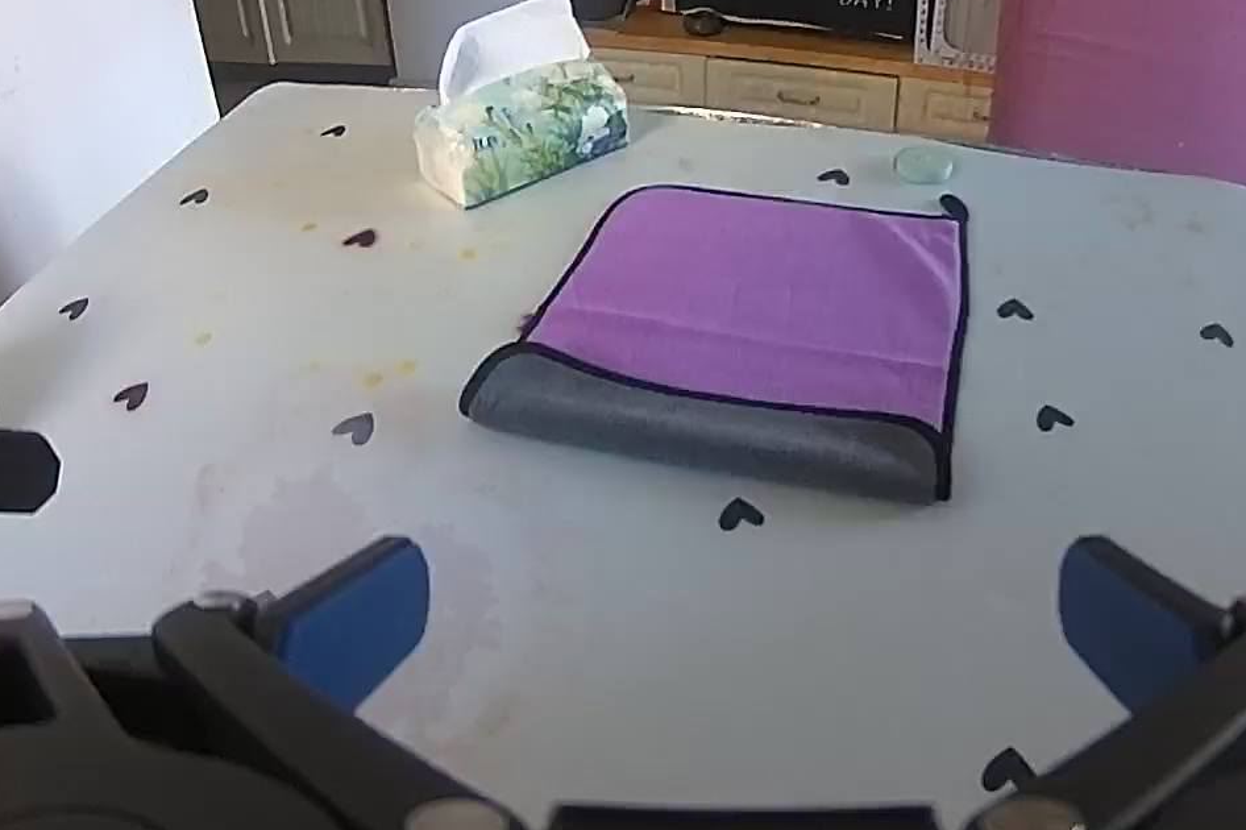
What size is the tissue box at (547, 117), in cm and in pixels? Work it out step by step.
True size ≈ 19.0 cm
Endpoints: (421, 168), (619, 89)
Apparent size = √((619 − 421)² + (168 − 89)²) = 213 px
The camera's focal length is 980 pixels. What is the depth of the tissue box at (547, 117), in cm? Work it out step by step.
Depth = focal length × true size ÷ apparent size = 980 × 19.0 ÷ 213 = 87.4 cm
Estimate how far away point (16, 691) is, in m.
0.07
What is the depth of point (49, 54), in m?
1.09
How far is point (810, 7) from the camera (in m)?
2.38
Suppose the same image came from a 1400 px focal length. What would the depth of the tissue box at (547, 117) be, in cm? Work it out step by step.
Depth = focal length × true size ÷ apparent size = 1400 × 19.0 ÷ 213 = 124.9 cm
